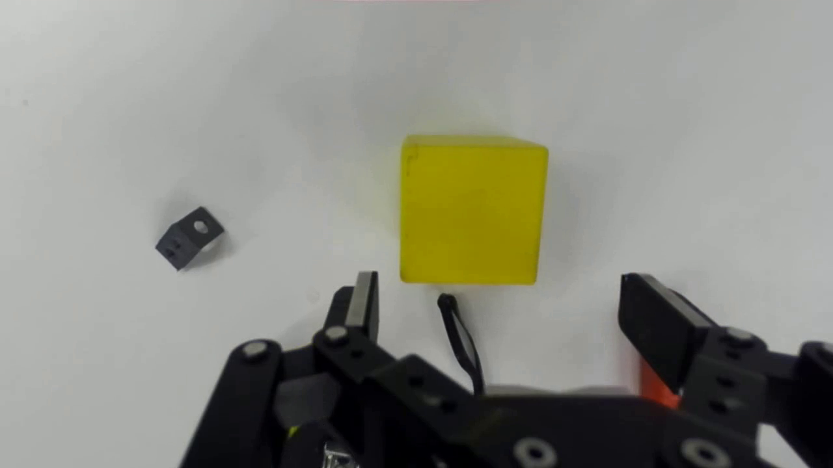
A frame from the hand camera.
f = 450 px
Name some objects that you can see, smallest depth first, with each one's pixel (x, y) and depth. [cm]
- yellow cube: [472, 207], 15.3 cm
- black plastic bracket: [185, 238], 19.4 cm

